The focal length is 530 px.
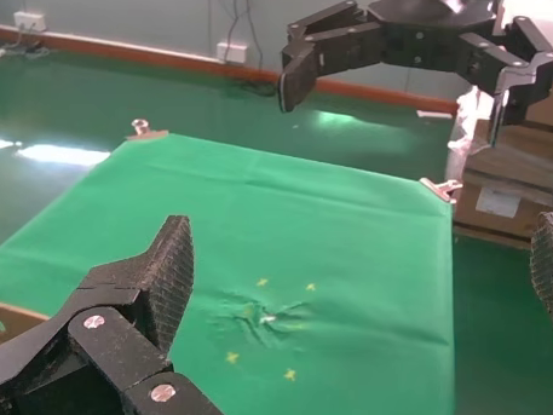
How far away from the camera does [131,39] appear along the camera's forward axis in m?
3.202

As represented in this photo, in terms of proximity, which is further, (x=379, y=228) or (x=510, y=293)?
(x=510, y=293)

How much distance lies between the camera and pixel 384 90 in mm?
2996

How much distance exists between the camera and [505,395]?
1423mm

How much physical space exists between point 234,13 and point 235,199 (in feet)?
7.703

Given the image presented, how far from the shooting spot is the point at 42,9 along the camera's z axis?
128.56 inches

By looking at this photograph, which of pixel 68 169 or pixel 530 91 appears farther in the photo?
pixel 68 169

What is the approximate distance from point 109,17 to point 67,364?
3.396 m

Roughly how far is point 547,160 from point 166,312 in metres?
1.844

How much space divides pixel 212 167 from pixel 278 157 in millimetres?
118

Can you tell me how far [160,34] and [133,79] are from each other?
303 millimetres

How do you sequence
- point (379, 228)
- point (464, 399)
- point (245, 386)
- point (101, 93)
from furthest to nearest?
point (101, 93) → point (464, 399) → point (379, 228) → point (245, 386)

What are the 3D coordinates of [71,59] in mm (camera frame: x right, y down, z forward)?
(-1249, -912, 3373)

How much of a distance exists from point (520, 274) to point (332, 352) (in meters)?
1.476

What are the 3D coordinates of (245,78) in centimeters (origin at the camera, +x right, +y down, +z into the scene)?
(-17.7, -76.2, 312.6)

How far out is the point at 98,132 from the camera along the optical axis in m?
2.597

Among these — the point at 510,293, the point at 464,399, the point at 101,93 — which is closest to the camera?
the point at 464,399

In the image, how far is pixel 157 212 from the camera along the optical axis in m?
0.811

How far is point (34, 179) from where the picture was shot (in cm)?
225.8

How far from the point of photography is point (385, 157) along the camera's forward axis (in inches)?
97.25

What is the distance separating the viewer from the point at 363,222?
2.622 feet

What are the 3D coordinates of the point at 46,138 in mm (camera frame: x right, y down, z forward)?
(-1050, -319, 2536)

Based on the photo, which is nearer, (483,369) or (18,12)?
(483,369)
